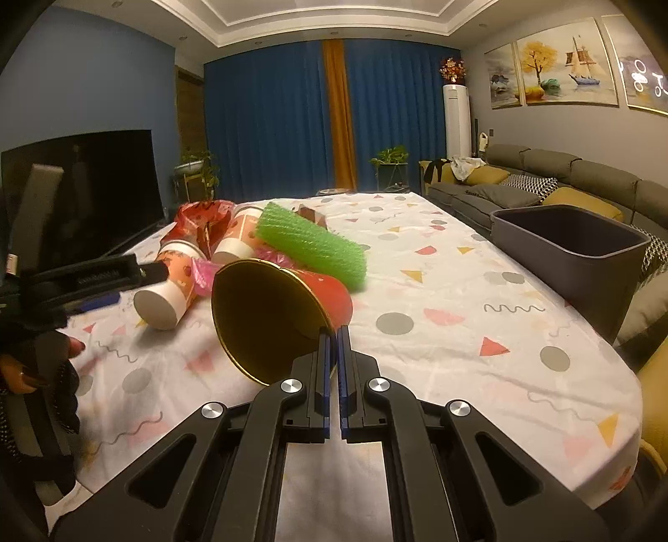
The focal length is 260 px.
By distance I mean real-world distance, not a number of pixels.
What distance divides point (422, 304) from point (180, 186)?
2.565m

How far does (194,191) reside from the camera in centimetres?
216.7

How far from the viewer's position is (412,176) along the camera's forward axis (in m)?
3.210

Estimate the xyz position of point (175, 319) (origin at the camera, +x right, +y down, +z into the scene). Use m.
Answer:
(-0.149, 0.044, 0.211)

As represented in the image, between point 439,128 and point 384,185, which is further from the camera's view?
point 439,128

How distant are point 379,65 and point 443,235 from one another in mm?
3472

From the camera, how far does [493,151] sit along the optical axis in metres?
2.257

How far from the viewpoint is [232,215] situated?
319 millimetres

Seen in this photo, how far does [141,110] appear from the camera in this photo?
4.889 feet

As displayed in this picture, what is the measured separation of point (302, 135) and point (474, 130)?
2.325 m

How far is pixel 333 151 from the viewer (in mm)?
3083

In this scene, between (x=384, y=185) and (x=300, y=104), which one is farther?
(x=300, y=104)

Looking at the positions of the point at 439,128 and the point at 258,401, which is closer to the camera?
the point at 258,401

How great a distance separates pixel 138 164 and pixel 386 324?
84.88 inches

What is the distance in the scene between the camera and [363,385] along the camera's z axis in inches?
3.28

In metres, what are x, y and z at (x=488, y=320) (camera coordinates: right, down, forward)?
(0.137, 0.042, 0.196)

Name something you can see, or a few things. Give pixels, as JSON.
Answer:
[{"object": "TV", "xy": [84, 183]}, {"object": "sofa", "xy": [604, 182]}, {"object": "grey bin", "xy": [571, 250]}]

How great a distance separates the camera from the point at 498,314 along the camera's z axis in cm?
20.1
